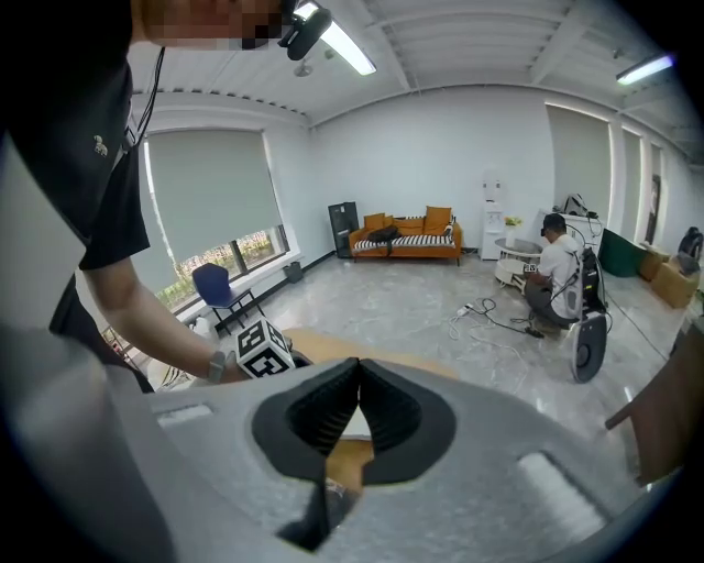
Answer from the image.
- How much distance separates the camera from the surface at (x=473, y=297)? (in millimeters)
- In camera coordinates, the surface at (x=473, y=297) has a depth of 1545 mm.
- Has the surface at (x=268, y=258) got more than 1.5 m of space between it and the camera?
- Yep.
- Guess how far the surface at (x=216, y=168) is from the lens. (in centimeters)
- Relative to the camera, the surface at (x=216, y=168) sits at a depth of 159.2 cm.
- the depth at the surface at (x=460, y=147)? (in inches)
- Looking through the camera, the surface at (x=460, y=147) is about 75.7 in away.
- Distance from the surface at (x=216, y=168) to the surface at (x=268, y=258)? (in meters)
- The direct distance between the surface at (x=268, y=258) and the surface at (x=216, y=168) works out to 1.632 m.
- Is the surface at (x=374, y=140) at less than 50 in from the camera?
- Nope.
